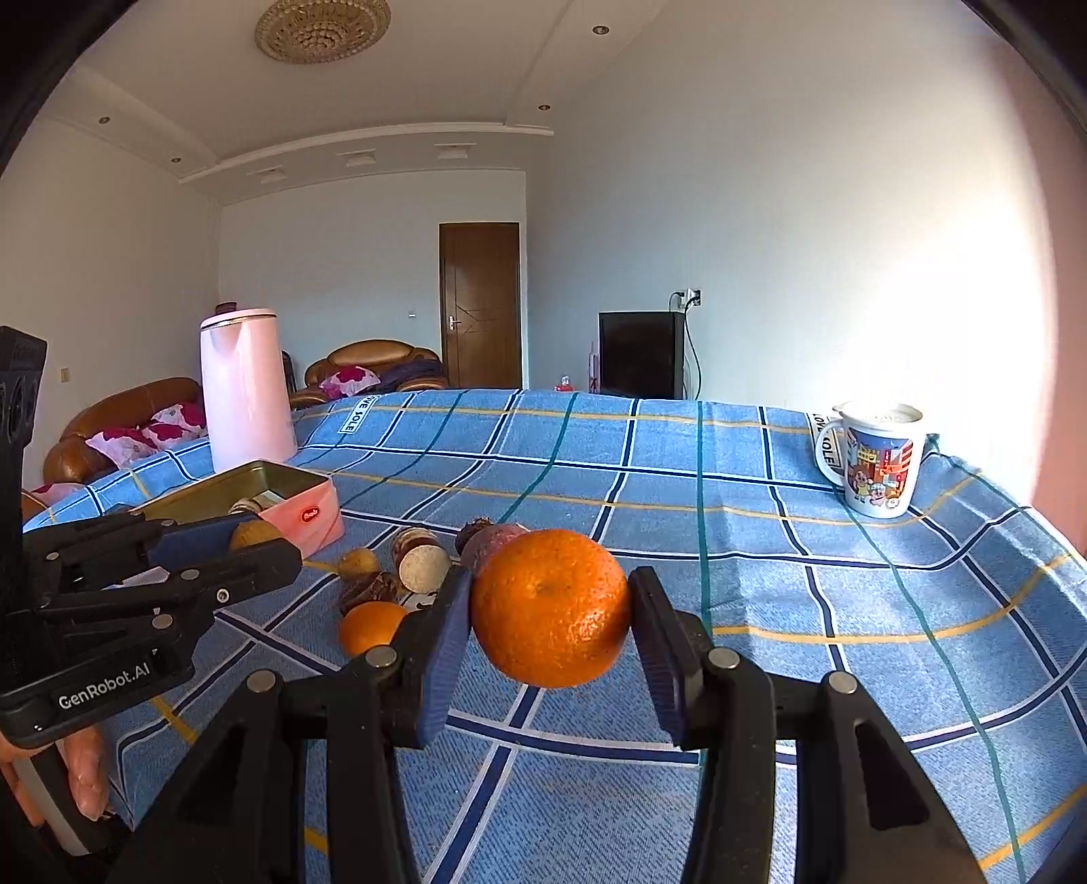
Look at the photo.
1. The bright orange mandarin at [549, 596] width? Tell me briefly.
Looks like 42 mm.
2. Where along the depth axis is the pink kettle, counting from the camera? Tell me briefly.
Its depth is about 436 mm.
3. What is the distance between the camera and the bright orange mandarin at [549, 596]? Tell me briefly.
101 mm, roughly.
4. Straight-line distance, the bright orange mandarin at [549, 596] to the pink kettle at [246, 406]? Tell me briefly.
Best guess: 528 mm.
